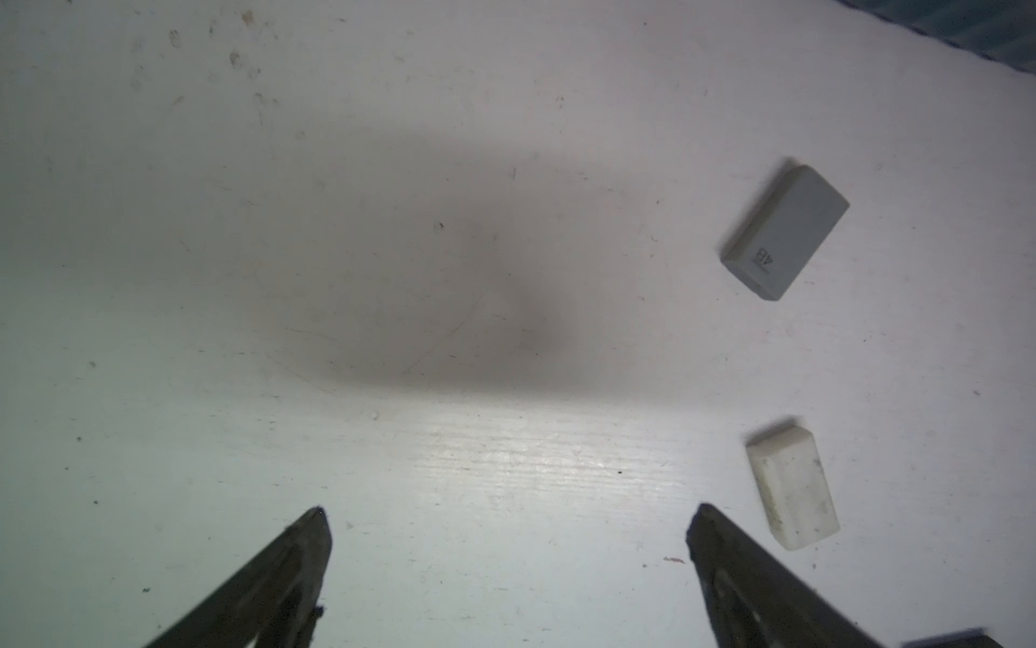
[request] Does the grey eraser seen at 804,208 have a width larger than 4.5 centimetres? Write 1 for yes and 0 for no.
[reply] 0
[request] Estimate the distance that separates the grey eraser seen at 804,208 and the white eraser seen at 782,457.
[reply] About 9.4 centimetres apart.
